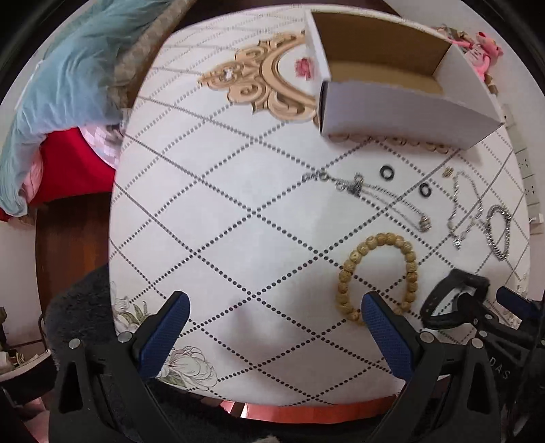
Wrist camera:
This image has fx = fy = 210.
Input: Distance of pixel (421, 195) relative to pixel (119, 151) in millimeters? A rough figure will do.
Output: Approximately 503 millimetres
Input: How far away from the viewer does pixel (205, 298) sit in millimeters? A rough figure will do.
Output: Approximately 172 millimetres
Input: Estimate depth: pixel (187, 389). [millimeters] A rough figure will do.
Output: Approximately 163 millimetres
Input: Please compare pixel (119, 151) and pixel (421, 195) and say which is nearer to the camera.
Output: Pixel (421, 195)
